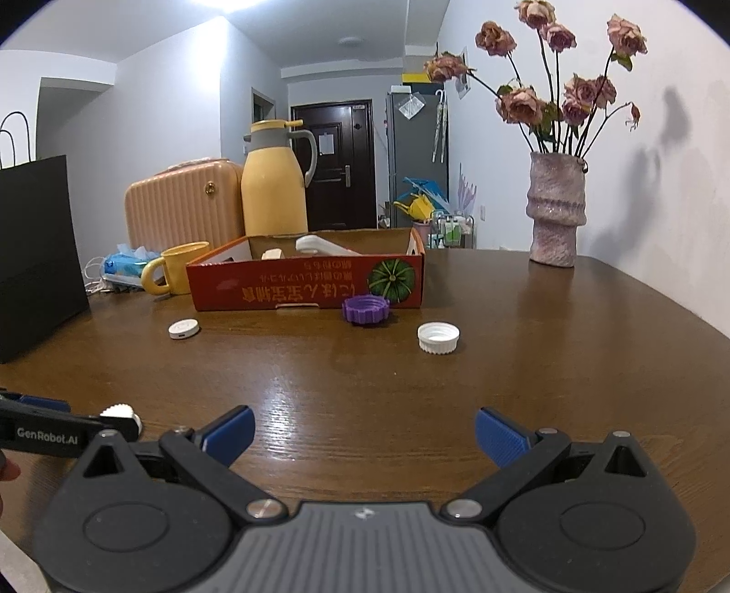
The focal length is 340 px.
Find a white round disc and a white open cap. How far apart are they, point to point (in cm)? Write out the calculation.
White round disc: at (184, 329), depth: about 37.9 cm
White open cap: at (438, 338), depth: about 31.9 cm
Offset across the image: about 29.5 cm
Depth offset = 37.9 - 31.9 = 6.0 cm
Straight-line distance = sqrt(offset across the image^2 + depth offset^2) = sqrt(29.5^2 + 6.0^2) = 30.1 cm
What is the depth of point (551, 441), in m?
0.079
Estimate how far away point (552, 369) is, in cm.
28.5
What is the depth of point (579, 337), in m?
0.340
